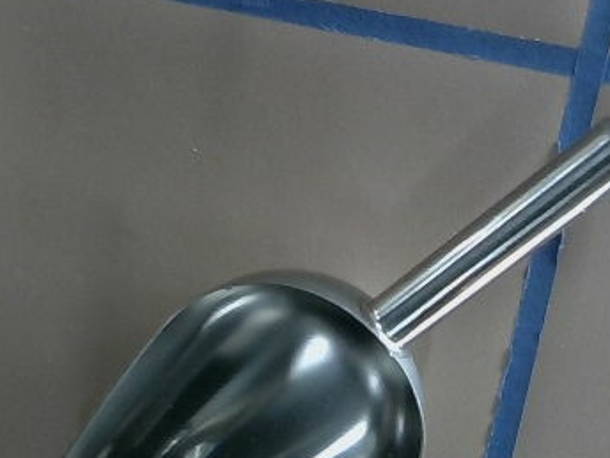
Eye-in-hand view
Estimate how far from the lens the spot at 456,432 is. Round it. 0.31 m
distance camera the spot at 506,91
Round it. 0.29 m
Range to the spot at 218,197? Round it. 0.31 m
What distance separates the spot at 135,29 from the camera? Round it. 0.30 m
